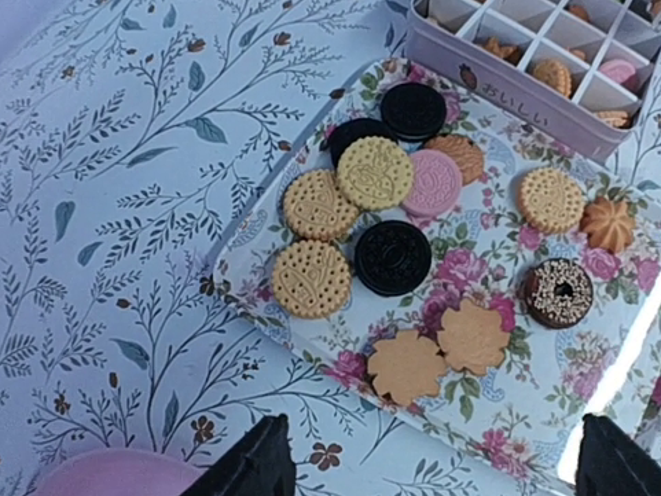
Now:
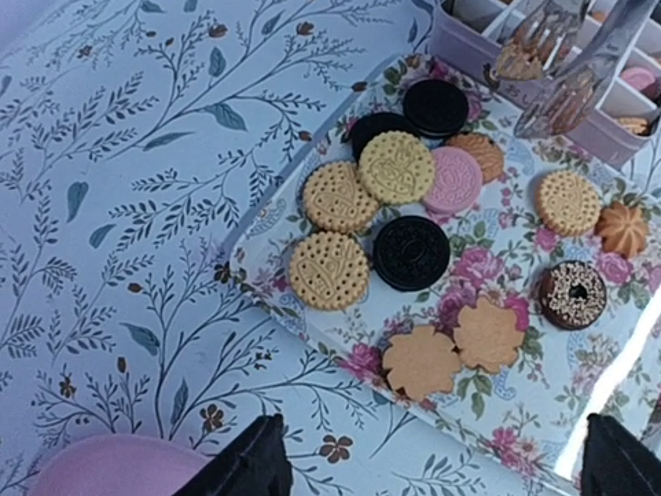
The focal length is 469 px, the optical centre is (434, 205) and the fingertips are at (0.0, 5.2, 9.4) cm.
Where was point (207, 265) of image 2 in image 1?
[192, 278]
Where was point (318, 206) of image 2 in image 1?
[298, 215]
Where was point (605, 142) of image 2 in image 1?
[586, 137]
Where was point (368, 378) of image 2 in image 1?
[354, 384]
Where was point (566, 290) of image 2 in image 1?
[551, 288]
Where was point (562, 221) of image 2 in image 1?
[545, 219]
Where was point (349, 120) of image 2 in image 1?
[327, 127]
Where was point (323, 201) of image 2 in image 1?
[303, 210]
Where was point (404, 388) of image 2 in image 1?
[390, 393]
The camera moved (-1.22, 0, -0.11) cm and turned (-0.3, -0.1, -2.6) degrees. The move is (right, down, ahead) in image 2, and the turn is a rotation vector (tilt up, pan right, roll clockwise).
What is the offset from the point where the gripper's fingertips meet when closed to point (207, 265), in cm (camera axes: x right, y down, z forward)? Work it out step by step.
In image 1: (192, 278)
Lens distortion: too large to triangulate
Depth by eye ≈ 27.0 cm
Right of the camera ≈ -14.2 cm
Down from the camera ≈ 3.8 cm
Offset = (right, down, depth) − fingertips = (-14.2, 3.8, 27.0) − (0.0, 5.2, 9.4) = (-14.2, -1.4, 17.6) cm
Would the fingertips close on that exact spot? no
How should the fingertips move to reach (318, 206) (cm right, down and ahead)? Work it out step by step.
In image 1: (298, 215)
Lens distortion: too large to triangulate
Depth by eye ≈ 28.1 cm
Right of the camera ≈ -7.1 cm
Down from the camera ≈ 0.1 cm
Offset = (right, down, depth) − fingertips = (-7.1, 0.1, 28.1) − (0.0, 5.2, 9.4) = (-7.1, -5.1, 18.7) cm
Would the fingertips close on that exact spot? no
